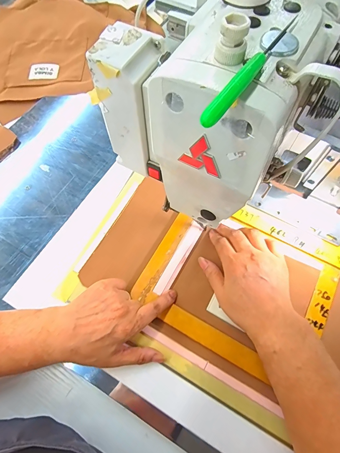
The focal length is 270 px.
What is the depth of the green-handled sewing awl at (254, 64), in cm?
15.8
